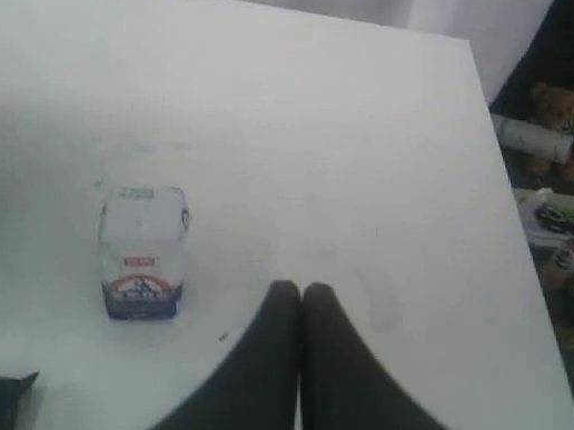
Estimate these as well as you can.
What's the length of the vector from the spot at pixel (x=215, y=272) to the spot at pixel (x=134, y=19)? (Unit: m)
0.324 m

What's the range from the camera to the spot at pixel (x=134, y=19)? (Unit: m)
0.588 m

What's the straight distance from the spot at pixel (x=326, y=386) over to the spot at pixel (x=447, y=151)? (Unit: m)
0.501 m

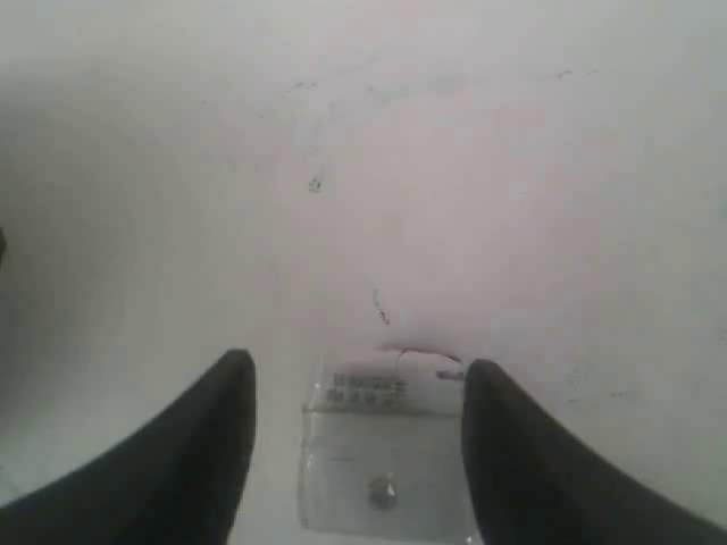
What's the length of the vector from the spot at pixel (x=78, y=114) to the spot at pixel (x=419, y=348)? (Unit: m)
0.213 m

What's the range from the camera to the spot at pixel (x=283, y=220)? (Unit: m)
0.266 m

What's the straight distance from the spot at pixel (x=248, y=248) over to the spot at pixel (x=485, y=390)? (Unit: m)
0.183 m

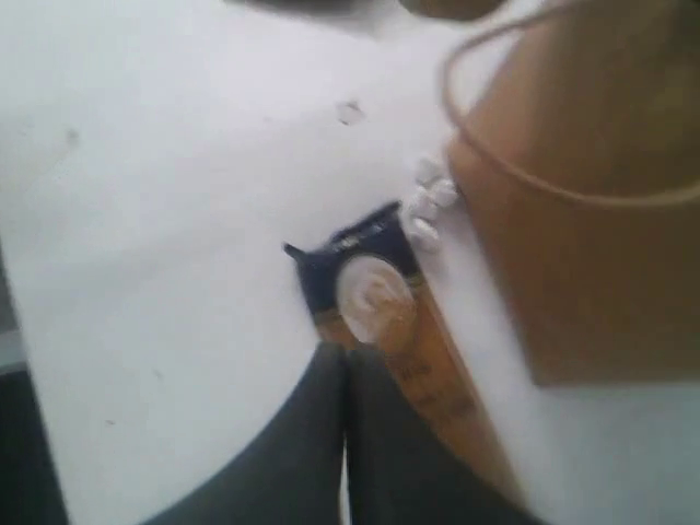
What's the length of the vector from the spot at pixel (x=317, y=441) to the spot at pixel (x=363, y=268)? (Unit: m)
0.301 m

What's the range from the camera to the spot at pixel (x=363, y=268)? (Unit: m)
0.378 m

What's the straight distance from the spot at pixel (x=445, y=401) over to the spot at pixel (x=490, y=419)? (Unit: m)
0.046 m

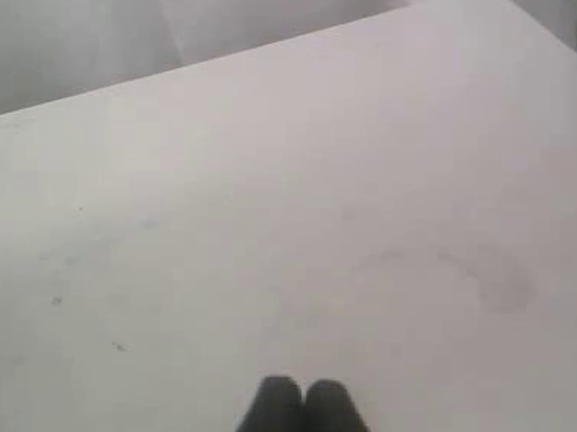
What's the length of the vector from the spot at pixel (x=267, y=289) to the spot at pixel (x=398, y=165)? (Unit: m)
0.131 m

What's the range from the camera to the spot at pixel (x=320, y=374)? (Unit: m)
0.351 m

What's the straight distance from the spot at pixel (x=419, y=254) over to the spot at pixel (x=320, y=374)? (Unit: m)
0.094 m

